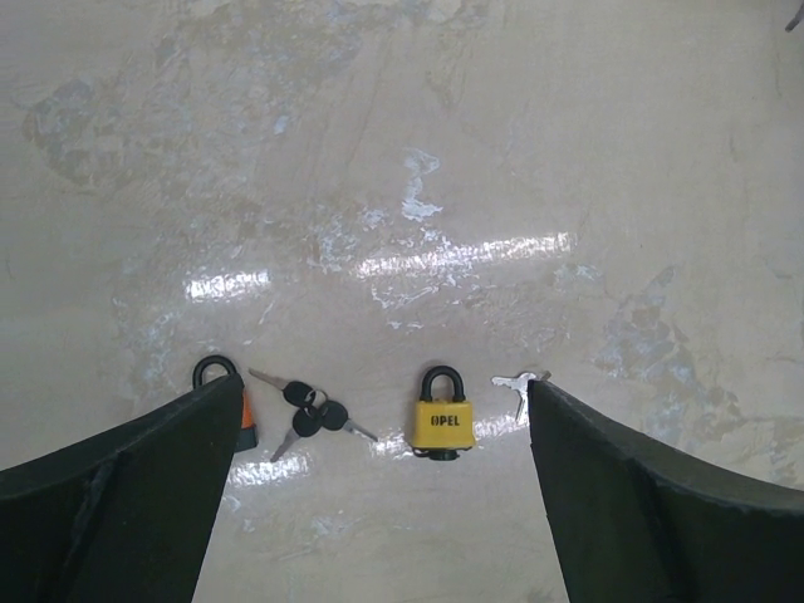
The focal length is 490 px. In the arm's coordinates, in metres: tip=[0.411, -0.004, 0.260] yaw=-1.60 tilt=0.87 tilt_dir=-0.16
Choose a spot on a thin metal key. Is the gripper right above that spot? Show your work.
Thin metal key: at (299, 395)
Where the gripper would land: (346, 343)
Offset right in the picture ~ -0.036 m
Offset up in the picture ~ -0.039 m
Picture right, in the arm's axes = (cos(yaw), sin(yaw)) = (cos(-1.60), sin(-1.60)) = (-0.029, -1.000)
Picture up, in the arm's axes = (-sin(yaw), cos(yaw)) = (1.000, -0.029)
Move = offset right * picture right + offset up * picture up = -0.036 * (-0.029, -1.000) + (-0.039) * (1.000, -0.029) = (-0.038, 0.037) m
New position = tip + move = (0.411, -0.004) + (-0.038, 0.037) = (0.373, 0.033) m
Length of the move = sqrt((-0.038)**2 + 0.037**2) = 0.053 m
Lined up (within 0.02 m)? 0.053 >= 0.02, so no
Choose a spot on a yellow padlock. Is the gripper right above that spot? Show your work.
Yellow padlock: at (445, 430)
Where the gripper would land: (346, 343)
Offset right in the picture ~ 0.074 m
Offset up in the picture ~ -0.066 m
Picture right, in the arm's axes = (cos(yaw), sin(yaw)) = (cos(-1.60), sin(-1.60)) = (-0.029, -1.000)
Picture up, in the arm's axes = (-sin(yaw), cos(yaw)) = (1.000, -0.029)
Move = offset right * picture right + offset up * picture up = 0.074 * (-0.029, -1.000) + (-0.066) * (1.000, -0.029) = (-0.068, -0.072) m
New position = tip + move = (0.411, -0.004) + (-0.068, -0.072) = (0.343, -0.076) m
Length of the move = sqrt((-0.068)**2 + (-0.072)**2) = 0.099 m
Lined up (within 0.02 m)? 0.099 >= 0.02, so no
